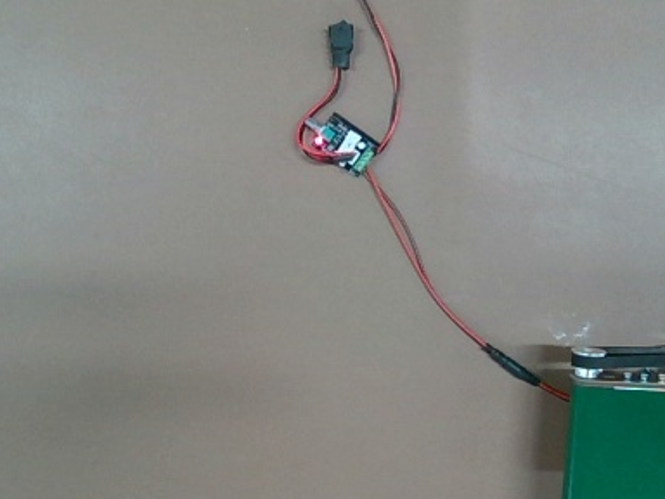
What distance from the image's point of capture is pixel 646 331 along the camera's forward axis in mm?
594

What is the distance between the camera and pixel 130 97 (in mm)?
592

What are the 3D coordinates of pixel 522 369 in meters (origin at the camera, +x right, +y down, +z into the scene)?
(0.172, 0.109, 0.597)

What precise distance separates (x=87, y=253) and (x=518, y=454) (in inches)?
16.97

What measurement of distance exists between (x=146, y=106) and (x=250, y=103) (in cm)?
9.0

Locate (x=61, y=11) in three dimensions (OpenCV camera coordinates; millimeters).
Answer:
(-232, -204, 588)

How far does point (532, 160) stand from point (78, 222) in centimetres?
40.4

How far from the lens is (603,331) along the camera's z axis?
59.5 centimetres

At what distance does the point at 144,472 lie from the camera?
24.30 inches

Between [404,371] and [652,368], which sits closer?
[652,368]

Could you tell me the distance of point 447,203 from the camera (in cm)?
59.1

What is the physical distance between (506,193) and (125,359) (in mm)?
372

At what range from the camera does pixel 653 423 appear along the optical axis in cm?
53.2

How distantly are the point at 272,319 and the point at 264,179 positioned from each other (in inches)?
4.91

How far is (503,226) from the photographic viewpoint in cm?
59.1

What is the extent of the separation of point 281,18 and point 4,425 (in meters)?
0.443

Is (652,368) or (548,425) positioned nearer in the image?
(652,368)

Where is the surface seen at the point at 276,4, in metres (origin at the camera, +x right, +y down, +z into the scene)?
(-0.048, -0.209, 0.582)

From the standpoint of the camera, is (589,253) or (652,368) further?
(589,253)

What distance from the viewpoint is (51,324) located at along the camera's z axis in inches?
23.99

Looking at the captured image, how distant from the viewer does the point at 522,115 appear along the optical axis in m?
0.583
